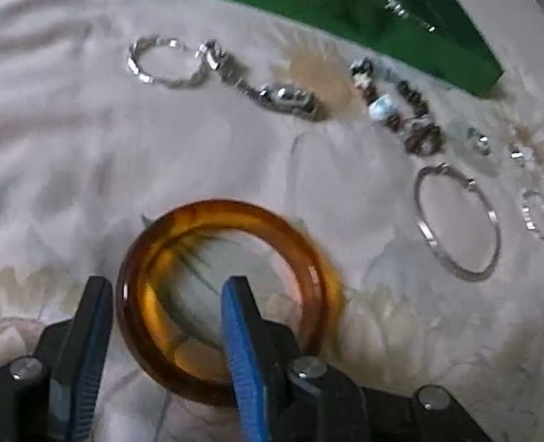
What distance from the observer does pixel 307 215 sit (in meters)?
0.180

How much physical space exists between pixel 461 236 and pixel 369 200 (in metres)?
0.064

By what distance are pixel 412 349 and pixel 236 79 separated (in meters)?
0.151

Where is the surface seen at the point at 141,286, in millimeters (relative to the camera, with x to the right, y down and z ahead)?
(-43, 23, 138)

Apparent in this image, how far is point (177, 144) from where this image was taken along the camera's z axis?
172 millimetres

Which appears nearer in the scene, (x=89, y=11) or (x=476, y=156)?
(x=89, y=11)

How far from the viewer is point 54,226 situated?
135mm

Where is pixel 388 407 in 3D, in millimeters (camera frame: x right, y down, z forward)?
(26, 39, 81)

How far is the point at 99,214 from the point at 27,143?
42 mm

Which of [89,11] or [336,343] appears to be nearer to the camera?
[336,343]

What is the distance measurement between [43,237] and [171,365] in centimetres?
6.2

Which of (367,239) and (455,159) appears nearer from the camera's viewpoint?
(367,239)

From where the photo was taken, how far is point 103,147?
0.157 meters

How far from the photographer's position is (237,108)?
0.197 meters

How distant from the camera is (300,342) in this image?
0.151 m

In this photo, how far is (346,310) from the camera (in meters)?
0.165

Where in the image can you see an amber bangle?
(302, 264)

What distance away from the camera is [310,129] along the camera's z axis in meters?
0.209
